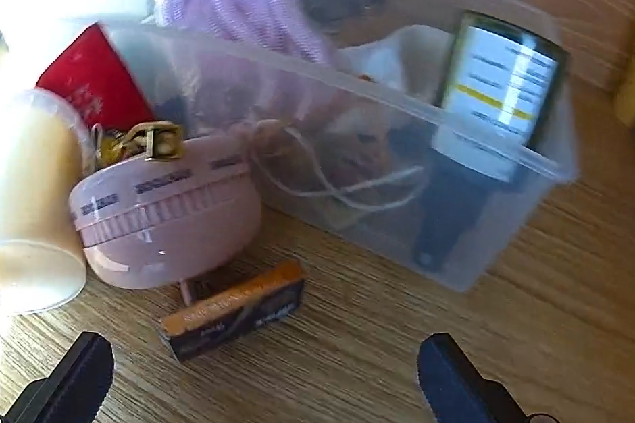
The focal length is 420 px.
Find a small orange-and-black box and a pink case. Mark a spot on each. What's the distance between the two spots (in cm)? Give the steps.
Small orange-and-black box: pixel (234, 316), depth ≈ 12.5 cm
Pink case: pixel (166, 212), depth ≈ 10.7 cm
Difference in the image plane ≈ 3.5 cm
Depth difference = 12.5 - 10.7 = 1.8 cm
Distance = √(difference in the image plane² + depth difference²) = √(3.5² + 1.8²) = 3.9 cm
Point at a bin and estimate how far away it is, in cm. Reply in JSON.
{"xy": [506, 157], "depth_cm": 9.5}
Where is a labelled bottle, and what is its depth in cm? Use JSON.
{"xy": [501, 96], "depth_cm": 10.4}
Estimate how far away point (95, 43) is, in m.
0.143
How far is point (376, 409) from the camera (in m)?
0.124
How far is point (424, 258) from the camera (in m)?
0.149
